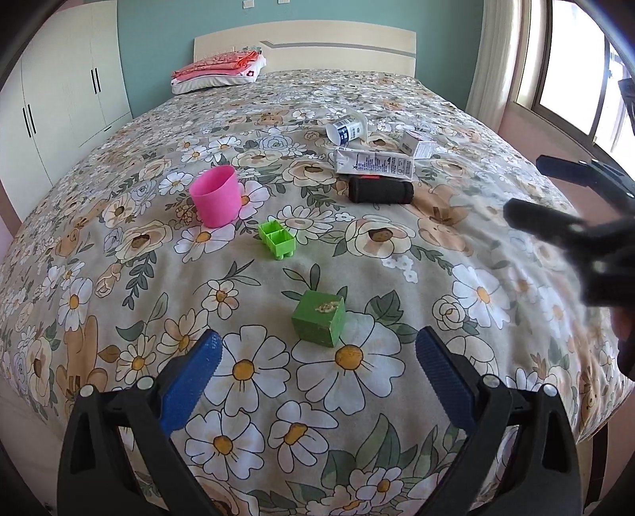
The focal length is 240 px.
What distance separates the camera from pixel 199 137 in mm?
483

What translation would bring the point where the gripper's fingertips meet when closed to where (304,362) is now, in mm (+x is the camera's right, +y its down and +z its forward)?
(-11, 38, 40)

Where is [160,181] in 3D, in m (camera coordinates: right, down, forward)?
(-0.275, -0.143, 0.336)

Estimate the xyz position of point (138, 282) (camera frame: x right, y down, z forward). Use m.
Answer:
(-0.203, 0.020, 0.216)

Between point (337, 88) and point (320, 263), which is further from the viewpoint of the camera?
point (337, 88)

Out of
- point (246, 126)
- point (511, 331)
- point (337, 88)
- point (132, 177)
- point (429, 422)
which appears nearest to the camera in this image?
point (429, 422)

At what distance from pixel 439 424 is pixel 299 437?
100 mm

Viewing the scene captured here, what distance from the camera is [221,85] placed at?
119.0 cm

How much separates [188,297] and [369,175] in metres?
0.29

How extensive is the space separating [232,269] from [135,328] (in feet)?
0.39

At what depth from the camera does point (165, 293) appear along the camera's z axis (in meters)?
0.21

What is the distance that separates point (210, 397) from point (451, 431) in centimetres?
18.2

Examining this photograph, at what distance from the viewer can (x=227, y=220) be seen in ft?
0.92

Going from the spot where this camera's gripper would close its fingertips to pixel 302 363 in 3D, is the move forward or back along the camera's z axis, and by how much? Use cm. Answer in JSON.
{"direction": "forward", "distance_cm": 4.0}

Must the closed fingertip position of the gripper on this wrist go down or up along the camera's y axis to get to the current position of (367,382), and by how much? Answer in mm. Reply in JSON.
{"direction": "down", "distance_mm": 48}

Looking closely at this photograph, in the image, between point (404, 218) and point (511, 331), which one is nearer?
point (511, 331)

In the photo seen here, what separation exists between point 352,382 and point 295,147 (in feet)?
1.37

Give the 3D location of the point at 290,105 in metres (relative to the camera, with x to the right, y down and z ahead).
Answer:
(-0.098, -0.524, 0.673)

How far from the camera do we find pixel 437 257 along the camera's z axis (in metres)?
0.23

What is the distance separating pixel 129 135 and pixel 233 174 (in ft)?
3.08

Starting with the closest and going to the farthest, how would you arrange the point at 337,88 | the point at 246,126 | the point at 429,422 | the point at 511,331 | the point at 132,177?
the point at 429,422 → the point at 511,331 → the point at 132,177 → the point at 246,126 → the point at 337,88

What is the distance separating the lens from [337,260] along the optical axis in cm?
23.6

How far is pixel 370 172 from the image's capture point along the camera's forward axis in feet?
1.11

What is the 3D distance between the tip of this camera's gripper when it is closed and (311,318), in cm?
3.6

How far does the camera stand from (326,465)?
0.406ft

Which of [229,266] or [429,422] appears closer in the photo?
[429,422]

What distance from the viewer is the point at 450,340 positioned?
6.81 inches
